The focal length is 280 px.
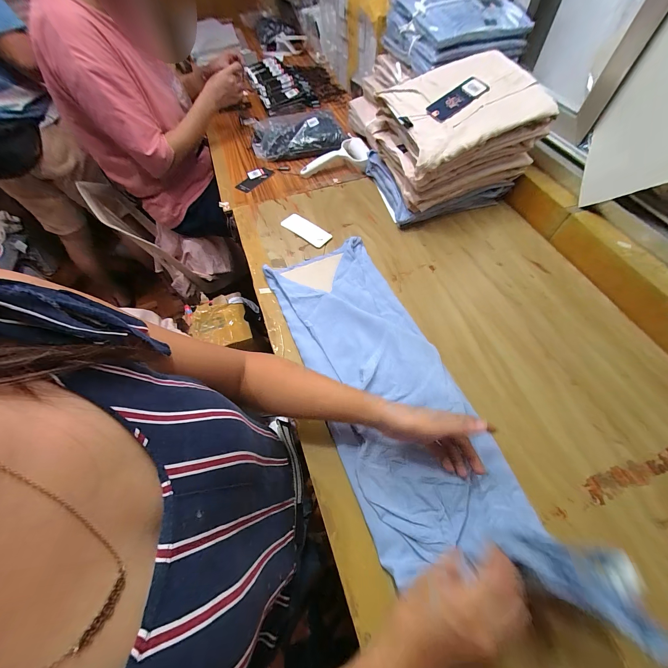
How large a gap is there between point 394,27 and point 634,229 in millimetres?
677

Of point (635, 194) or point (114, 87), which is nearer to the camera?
point (635, 194)

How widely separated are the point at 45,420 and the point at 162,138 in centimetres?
86.5

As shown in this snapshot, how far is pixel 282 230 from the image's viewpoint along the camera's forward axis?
63.4 centimetres

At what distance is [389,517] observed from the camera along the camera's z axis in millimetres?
354

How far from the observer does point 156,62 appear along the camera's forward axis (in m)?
0.749

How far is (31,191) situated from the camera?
110.7cm

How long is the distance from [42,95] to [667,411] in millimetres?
1714

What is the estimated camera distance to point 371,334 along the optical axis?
460 mm

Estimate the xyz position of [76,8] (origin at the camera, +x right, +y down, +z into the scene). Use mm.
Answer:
(-528, -667, 581)

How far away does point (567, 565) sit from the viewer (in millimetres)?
238

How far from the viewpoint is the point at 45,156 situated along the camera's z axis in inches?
37.15

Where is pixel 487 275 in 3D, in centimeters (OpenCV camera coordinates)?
(30.3, -11.5, 56.2)

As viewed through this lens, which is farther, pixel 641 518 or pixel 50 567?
pixel 641 518

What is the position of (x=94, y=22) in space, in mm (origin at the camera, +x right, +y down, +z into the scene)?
(-516, -670, 611)

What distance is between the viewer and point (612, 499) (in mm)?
370

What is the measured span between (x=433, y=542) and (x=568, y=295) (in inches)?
19.19

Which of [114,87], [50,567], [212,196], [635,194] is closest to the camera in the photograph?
[50,567]

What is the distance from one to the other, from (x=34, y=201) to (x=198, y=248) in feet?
2.454

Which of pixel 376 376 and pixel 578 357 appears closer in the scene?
pixel 376 376

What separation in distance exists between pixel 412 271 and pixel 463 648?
509 mm

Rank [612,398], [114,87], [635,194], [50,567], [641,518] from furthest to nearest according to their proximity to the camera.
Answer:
[114,87], [635,194], [612,398], [641,518], [50,567]

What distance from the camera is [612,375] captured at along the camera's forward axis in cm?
45.1
